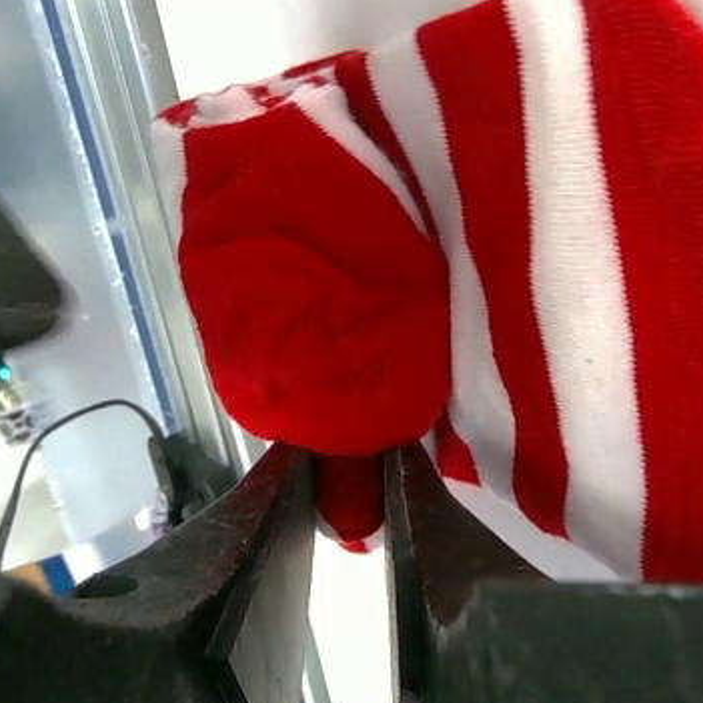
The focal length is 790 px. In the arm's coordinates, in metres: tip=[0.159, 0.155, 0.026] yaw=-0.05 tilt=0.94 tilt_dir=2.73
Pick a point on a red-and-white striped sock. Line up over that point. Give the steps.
Red-and-white striped sock: pixel (499, 229)
Where the gripper would land: (430, 403)
Gap right in the image ≈ 0.024 m
Gap up in the image ≈ 0.050 m
Image right, in the arm's axes = (cos(yaw), sin(yaw)) = (cos(-0.05), sin(-0.05)) = (0.999, -0.050)
Image up, in the arm's axes = (-sin(yaw), cos(yaw)) = (0.050, 0.999)
Move = gap right × image right + gap up × image up = 0.024 × (0.999, -0.050) + 0.050 × (0.050, 0.999) = (0.026, 0.049) m
New position = tip + move = (0.159, 0.155) + (0.026, 0.049) = (0.185, 0.204) m
Length of the move = √(0.026² + 0.049²) = 0.055 m
Lined up to begin with (within 0.02 m)? 0.055 ≥ 0.02, so no
